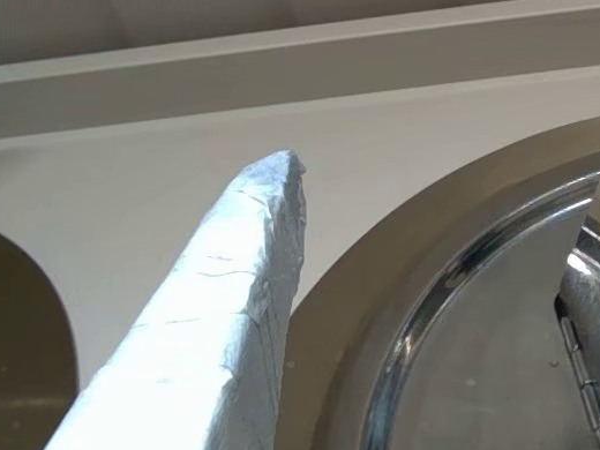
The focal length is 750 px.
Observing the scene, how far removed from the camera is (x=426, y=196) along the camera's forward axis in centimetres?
23.0

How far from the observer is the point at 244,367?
75mm

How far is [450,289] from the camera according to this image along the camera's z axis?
0.666 ft

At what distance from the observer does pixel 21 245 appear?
27.0cm

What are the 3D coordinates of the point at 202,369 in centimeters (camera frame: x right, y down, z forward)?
(-0.8, 1.3, 7.3)

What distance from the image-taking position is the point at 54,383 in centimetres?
22.7

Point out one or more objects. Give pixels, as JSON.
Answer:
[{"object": "stainless lid", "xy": [481, 412]}]

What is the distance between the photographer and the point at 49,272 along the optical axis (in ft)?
0.846

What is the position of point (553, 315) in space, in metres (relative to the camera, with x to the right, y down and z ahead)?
(0.067, 0.024, 0.190)

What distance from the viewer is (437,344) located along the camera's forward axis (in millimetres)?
193

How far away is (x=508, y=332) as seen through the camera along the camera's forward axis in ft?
0.626
